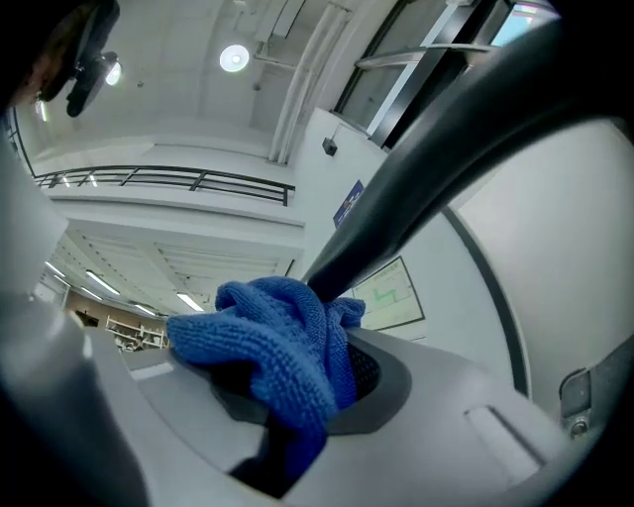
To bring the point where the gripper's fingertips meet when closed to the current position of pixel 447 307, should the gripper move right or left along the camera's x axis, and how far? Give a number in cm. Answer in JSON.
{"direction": "right", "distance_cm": 33.2}

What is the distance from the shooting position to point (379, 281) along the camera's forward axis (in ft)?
1.691

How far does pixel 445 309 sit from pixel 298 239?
1.315m

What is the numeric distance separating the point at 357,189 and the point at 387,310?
0.566 meters

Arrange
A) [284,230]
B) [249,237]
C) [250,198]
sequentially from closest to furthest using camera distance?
[249,237]
[284,230]
[250,198]

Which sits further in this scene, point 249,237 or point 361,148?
point 249,237

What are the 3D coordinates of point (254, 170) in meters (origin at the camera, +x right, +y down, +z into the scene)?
(-1.102, -1.427, 2.301)

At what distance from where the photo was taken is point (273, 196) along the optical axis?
6.535 ft

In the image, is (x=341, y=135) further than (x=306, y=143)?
No

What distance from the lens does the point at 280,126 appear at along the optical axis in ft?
6.974

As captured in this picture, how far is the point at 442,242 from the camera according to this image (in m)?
0.340

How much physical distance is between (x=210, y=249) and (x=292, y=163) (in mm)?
2235

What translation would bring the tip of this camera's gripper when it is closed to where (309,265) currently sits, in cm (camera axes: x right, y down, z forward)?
(-5.8, 5.8, 112.5)

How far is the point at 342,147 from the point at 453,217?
0.820 meters

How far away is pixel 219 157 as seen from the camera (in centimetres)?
219.9

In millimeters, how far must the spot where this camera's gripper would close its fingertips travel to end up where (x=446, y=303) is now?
389

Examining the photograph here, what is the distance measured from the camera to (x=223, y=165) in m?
2.099

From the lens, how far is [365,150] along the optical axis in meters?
0.666

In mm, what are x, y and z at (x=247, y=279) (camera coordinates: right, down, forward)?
(-1181, 459, 2356)

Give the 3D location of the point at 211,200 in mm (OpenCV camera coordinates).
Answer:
(-1004, -494, 1202)

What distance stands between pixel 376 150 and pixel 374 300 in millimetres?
819

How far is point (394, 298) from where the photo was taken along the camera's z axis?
0.445 meters

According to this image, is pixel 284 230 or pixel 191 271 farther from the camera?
pixel 191 271

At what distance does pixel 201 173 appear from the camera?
166.0 centimetres

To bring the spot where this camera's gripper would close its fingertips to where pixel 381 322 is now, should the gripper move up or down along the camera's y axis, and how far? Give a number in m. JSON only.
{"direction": "down", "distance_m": 0.194}

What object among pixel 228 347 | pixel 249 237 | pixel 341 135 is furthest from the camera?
pixel 249 237

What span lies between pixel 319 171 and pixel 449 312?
53.07 inches
